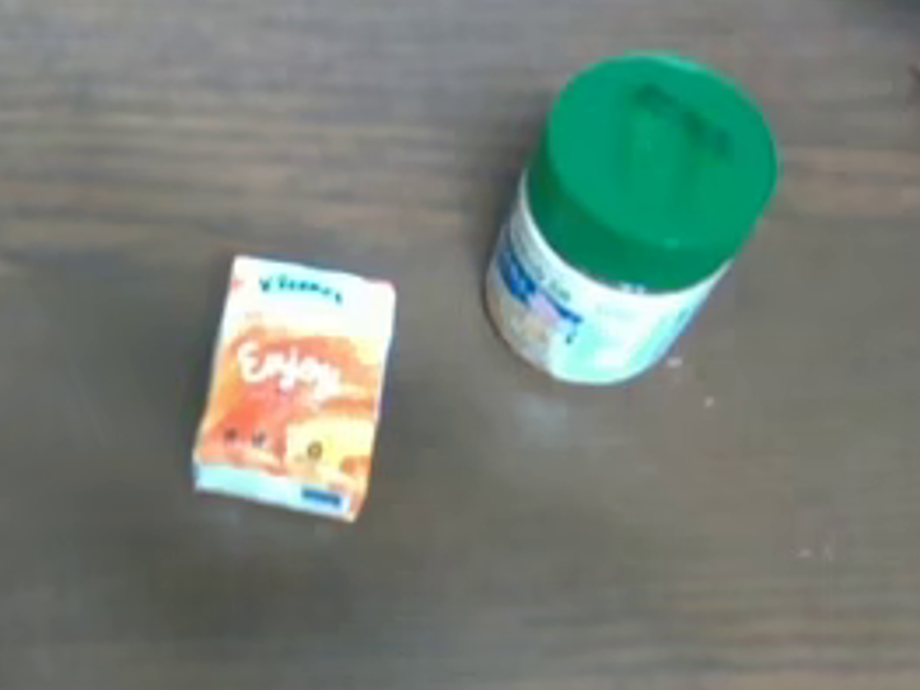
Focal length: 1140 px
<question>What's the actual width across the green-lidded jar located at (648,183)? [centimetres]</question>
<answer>6.2</answer>
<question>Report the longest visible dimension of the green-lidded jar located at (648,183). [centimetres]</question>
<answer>9.6</answer>
